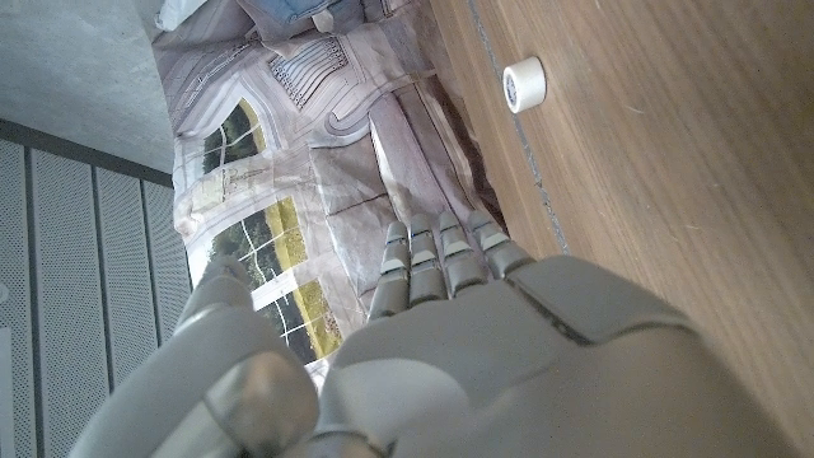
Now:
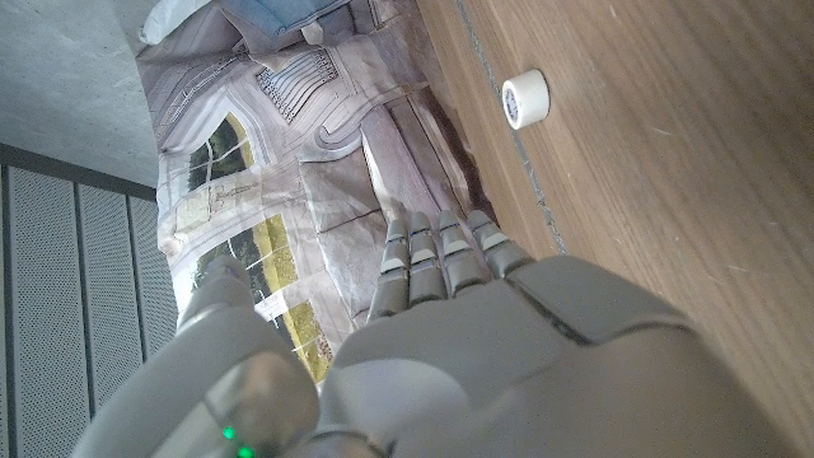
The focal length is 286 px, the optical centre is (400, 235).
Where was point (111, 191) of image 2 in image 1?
[127, 175]
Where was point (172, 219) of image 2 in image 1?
[188, 200]
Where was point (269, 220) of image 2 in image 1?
[280, 202]
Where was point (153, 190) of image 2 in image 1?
[167, 174]
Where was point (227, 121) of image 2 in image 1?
[239, 107]
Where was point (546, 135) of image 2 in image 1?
[542, 119]
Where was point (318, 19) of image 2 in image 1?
[329, 7]
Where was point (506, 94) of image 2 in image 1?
[507, 80]
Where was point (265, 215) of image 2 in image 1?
[276, 198]
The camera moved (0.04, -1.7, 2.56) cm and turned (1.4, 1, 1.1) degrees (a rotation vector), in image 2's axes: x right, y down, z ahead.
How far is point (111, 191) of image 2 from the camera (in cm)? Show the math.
In image 1: (127, 175)
Lens distortion: small
Without the rotation = (127, 175) rotated by (-1.4, -1, -1.1) degrees = (118, 187)
Shift in x = 118 - 111 = 7 px, too small to triangulate
Depth ≈ 128.5 cm
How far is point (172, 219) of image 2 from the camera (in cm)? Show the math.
In image 1: (188, 200)
Lens distortion: small
Without the rotation = (188, 200) rotated by (-1.4, -1, -1.1) degrees = (180, 211)
Shift in x = 180 - 172 = 8 px, too small to triangulate
Depth ≈ 69.5 cm
